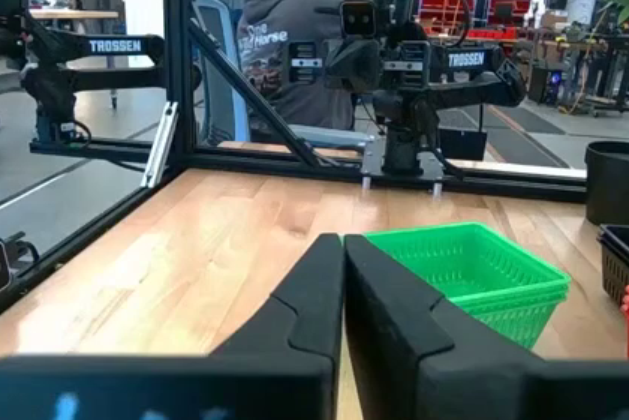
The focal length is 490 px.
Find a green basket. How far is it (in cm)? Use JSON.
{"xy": [496, 294], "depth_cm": 34.0}
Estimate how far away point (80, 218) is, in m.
2.42
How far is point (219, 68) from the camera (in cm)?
74.2
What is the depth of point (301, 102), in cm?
147.2
